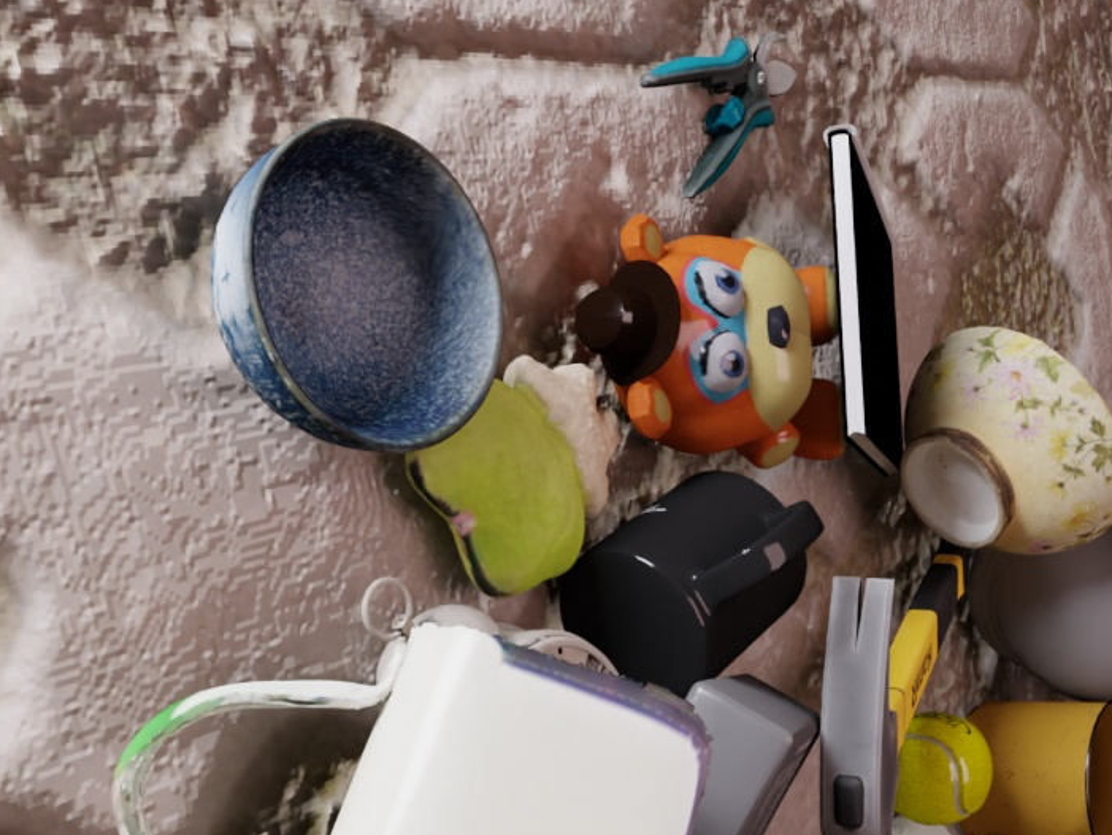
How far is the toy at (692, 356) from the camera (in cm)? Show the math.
Edges: (573, 329), (838, 329)
Actual size ≈ 12.4 cm
Apparent size = 838 − 573 = 265 px
Focal length ≈ 1460 px
Depth = focal length × actual size ÷ apparent size = 1460 × 12.4 ÷ 265 = 68.3 cm
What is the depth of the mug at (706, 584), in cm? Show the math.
Edges: (619, 673), (804, 501)
Actual size ≈ 11.1 cm
Apparent size = √((804 − 619)² + (673 − 501)²) = 253 px
Depth = focal length × actual size ÷ apparent size = 1460 × 11.1 ÷ 253 = 64.1 cm
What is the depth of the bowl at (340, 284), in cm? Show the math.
Edges: (357, 119), (357, 449)
Actual size ≈ 11.7 cm
Apparent size = 449 − 119 = 330 px
Depth = focal length × actual size ÷ apparent size = 1460 × 11.7 ÷ 330 = 51.8 cm
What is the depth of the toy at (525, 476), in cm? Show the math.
Edges: (457, 553), (614, 413)
Actual size ≈ 8.8 cm
Apparent size = √((614 − 457)² + (553 − 413)²) = 210 px
Depth = focal length × actual size ÷ apparent size = 1460 × 8.8 ÷ 210 = 61.2 cm
